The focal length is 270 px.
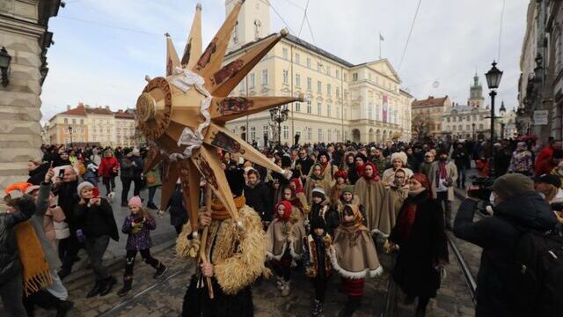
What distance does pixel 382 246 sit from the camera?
5840mm

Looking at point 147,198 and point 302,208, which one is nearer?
point 302,208

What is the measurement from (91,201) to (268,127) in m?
34.5

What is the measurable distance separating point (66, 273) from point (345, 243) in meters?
4.77

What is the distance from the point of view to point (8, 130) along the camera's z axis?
804 cm

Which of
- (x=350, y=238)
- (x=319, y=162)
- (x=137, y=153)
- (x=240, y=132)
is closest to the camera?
(x=350, y=238)

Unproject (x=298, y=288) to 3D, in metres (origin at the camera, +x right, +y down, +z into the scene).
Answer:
(0.28, 2.10, 4.30)

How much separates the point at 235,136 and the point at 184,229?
128 cm

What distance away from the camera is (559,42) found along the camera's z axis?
490 inches

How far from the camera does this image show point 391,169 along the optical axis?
21.3ft

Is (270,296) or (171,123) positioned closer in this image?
(171,123)

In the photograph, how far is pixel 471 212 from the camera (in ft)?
8.09

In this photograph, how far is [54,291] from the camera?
362 cm

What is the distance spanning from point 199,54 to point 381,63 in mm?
64582

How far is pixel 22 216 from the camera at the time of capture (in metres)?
2.93

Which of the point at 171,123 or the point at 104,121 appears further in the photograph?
the point at 104,121

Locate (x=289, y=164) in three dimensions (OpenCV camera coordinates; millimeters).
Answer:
(222, 152, 7047)

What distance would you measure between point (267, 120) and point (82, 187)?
35147 mm

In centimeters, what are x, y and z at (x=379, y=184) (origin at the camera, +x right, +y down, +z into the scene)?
(215, 57, 583)

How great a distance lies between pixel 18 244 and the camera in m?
3.10

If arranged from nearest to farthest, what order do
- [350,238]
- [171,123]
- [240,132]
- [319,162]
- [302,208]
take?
1. [171,123]
2. [350,238]
3. [302,208]
4. [319,162]
5. [240,132]

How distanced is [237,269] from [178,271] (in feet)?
10.1

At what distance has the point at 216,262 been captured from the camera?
2.46 meters
